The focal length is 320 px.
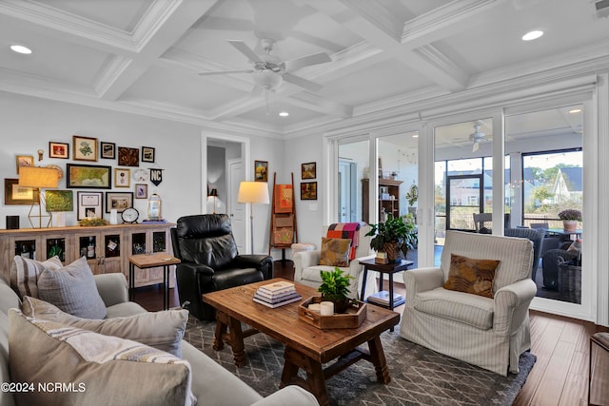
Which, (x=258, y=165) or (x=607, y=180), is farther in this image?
(x=258, y=165)

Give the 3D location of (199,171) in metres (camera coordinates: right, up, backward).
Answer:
(-1.68, 0.50, -5.15)

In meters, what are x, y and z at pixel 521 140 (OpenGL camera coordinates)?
(2.50, 0.72, -3.70)

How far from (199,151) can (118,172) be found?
1.22 meters

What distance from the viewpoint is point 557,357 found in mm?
2445

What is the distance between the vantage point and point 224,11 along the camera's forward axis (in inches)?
93.0

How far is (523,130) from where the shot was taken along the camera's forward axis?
3684 mm

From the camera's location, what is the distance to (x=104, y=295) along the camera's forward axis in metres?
2.23

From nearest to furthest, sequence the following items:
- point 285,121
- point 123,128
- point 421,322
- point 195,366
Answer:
point 195,366
point 421,322
point 123,128
point 285,121

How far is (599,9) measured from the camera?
2.05 meters

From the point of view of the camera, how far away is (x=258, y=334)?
9.38 feet

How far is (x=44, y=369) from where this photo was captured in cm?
77

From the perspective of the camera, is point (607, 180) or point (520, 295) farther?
point (607, 180)

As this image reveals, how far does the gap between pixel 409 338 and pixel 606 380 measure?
1307 millimetres

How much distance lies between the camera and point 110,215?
426 centimetres

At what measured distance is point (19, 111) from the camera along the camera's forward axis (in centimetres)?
370

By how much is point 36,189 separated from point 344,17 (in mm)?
3916

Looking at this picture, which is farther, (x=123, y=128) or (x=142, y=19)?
(x=123, y=128)

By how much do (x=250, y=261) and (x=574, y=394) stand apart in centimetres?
283

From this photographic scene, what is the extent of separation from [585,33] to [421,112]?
1.76 meters

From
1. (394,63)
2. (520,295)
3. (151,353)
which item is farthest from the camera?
(394,63)

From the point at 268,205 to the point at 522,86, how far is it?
4273mm

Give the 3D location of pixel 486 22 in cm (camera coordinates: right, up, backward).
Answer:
(142, 141, -251)
